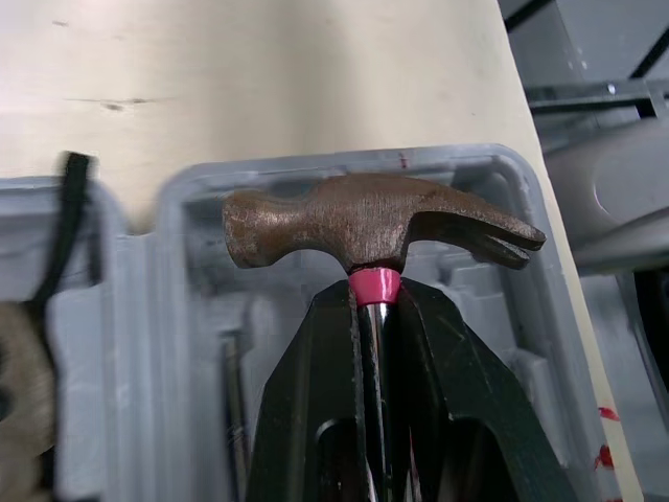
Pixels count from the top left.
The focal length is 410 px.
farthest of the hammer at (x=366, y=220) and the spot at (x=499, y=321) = The spot at (x=499, y=321)
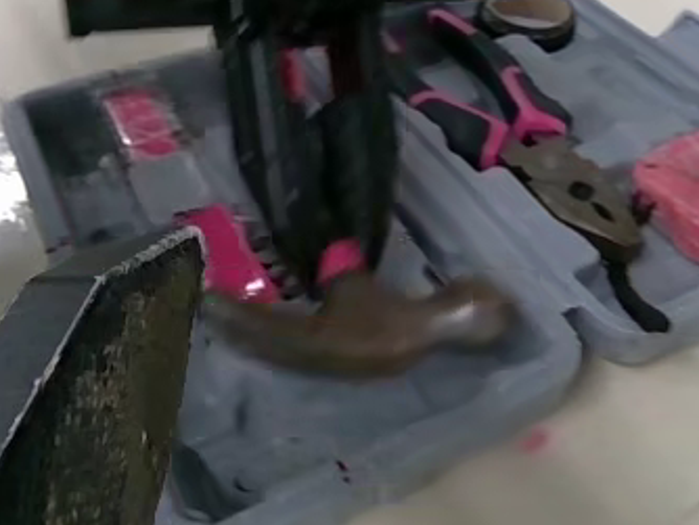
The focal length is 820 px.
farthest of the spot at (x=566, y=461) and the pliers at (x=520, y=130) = The pliers at (x=520, y=130)
